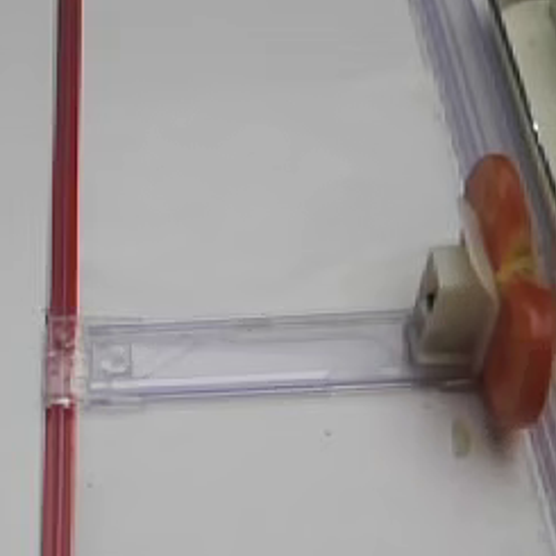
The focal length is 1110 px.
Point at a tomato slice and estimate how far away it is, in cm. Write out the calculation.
Pixel: (516, 375)
Endpoints: (507, 430), (530, 282)
Size in pixels = √((530 − 507)² + (430 − 282)²) = 150 px
Physical size ≈ 4.7 cm
Depth = focal length × physical size ÷ size in pixels = 1110 × 4.7 ÷ 150 = 34.8 cm
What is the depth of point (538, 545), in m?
0.358
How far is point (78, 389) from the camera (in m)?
0.402
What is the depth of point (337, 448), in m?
0.382
